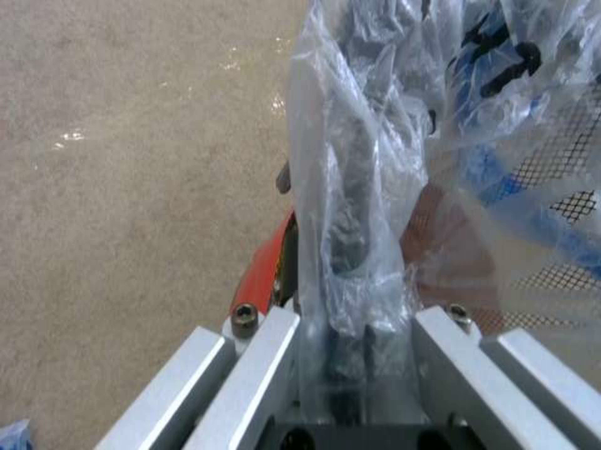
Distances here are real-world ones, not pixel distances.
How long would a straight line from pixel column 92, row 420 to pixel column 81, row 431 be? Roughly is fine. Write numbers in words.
One centimetre.

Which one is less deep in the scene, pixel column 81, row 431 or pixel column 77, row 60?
Pixel column 81, row 431.

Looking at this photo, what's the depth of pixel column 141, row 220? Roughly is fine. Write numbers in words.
Forty-three centimetres.

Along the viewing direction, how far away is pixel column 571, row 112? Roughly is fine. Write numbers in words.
Fifteen centimetres.

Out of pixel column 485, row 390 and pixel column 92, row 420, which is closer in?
Pixel column 485, row 390.

